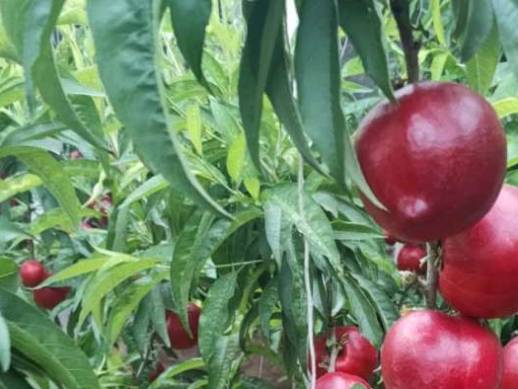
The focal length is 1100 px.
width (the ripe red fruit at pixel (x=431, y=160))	2.8 inches
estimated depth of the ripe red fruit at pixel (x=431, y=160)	19.4 inches
